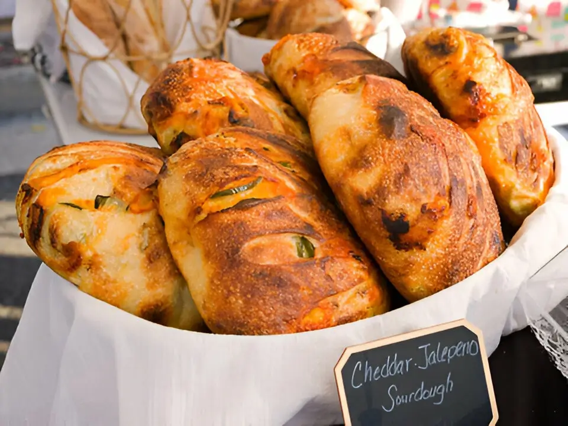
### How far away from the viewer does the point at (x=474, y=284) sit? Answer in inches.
31.3 inches

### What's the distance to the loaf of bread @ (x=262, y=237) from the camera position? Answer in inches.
31.2 inches

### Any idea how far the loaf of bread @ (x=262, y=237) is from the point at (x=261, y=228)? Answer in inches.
0.3 inches

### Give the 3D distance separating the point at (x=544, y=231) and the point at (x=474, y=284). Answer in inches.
4.2 inches

